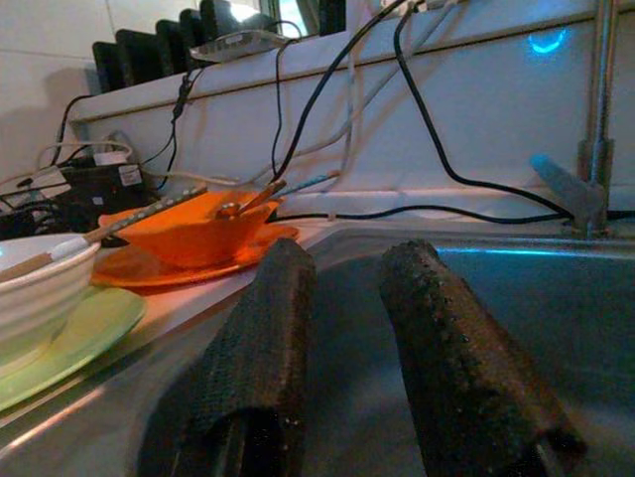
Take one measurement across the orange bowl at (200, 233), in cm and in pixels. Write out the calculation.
True size ≈ 13.1 cm
Edges: (152, 254), (275, 202)
Apparent size = sqrt((275 - 152)^2 + (254 - 202)^2) = 134 px
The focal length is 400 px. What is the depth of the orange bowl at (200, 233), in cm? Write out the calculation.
Distance = focal length * true size / apparent size = 400 * 13.1 / 134 = 39.1 cm
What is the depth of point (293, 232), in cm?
44.9
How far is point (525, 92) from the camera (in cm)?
40.0
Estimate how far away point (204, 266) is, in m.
0.405
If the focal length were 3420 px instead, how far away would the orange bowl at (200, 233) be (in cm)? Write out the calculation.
Distance = focal length * true size / apparent size = 3420 * 13.1 / 134 = 334.3 cm
